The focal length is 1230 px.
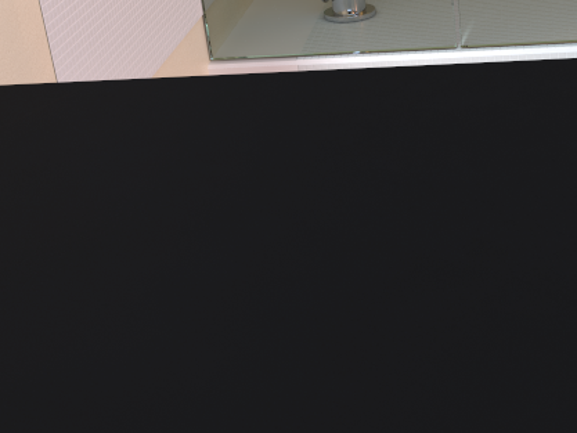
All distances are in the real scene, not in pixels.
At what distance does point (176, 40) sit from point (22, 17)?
933 mm

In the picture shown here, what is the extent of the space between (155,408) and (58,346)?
0.09 m

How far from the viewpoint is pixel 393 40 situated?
3213 mm

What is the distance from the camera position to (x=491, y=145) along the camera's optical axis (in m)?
0.87

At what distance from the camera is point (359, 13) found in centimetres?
319

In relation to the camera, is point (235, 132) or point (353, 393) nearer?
point (353, 393)

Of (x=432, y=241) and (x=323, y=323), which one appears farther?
(x=432, y=241)

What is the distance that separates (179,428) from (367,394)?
0.09m

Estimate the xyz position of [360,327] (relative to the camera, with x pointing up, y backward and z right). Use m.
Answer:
(-0.06, -0.66, 0.04)

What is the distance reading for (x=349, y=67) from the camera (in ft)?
10.6

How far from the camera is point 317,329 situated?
0.67m

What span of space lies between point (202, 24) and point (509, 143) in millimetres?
2473

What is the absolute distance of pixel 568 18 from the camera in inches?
122

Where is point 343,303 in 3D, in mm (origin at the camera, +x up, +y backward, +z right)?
(-48, -688, 31)

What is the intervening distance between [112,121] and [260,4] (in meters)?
2.27

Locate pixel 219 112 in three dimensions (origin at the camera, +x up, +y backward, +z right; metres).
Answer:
(0.08, -1.00, -0.06)

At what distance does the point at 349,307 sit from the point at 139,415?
0.46 ft

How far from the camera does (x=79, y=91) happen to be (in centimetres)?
108

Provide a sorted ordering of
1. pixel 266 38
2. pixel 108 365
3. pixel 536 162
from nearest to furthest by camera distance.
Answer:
pixel 108 365, pixel 536 162, pixel 266 38

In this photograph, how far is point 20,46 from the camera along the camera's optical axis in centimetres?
208

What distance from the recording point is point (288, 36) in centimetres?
325

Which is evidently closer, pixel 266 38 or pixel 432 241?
pixel 432 241

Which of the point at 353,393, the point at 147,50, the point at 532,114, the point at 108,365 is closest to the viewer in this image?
the point at 353,393
